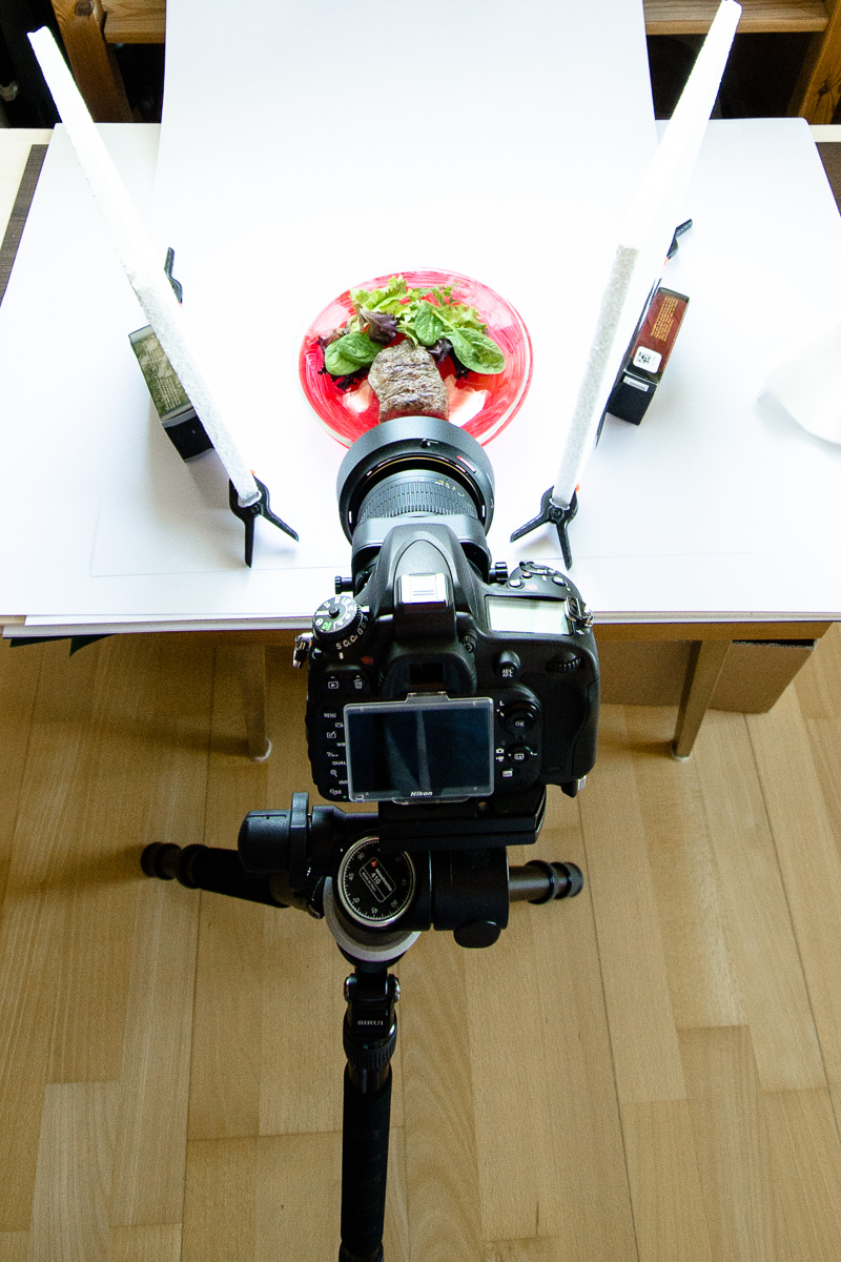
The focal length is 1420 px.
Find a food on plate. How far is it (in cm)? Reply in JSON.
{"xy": [422, 339], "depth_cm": 105.4}
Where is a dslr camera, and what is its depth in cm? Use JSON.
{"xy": [444, 655], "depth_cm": 76.1}
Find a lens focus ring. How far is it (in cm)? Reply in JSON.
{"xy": [416, 496], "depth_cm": 88.1}
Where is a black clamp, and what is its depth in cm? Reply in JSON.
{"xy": [253, 513], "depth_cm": 100.4}
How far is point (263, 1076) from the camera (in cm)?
117.9
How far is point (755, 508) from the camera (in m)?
1.027
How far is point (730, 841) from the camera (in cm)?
128.9
